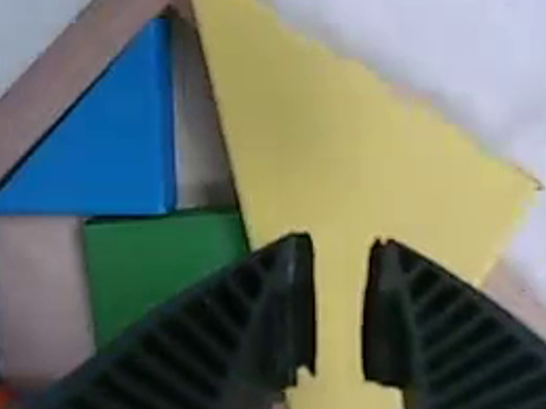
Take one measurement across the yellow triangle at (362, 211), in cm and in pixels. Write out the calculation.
Actual size ≈ 5.1 cm
Edge pixels: (249, 239), (528, 172)
Apparent size = √((528 - 249)² + (239 - 172)²) = 287 px
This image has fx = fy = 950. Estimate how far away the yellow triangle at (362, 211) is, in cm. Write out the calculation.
Depth = focal length × actual size / apparent size = 950 × 5.1 / 287 = 16.9 cm
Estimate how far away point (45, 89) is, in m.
0.180
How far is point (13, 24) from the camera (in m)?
0.184
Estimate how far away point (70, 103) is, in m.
0.179
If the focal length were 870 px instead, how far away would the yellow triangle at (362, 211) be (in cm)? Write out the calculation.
Depth = focal length × actual size / apparent size = 870 × 5.1 / 287 = 15.5 cm
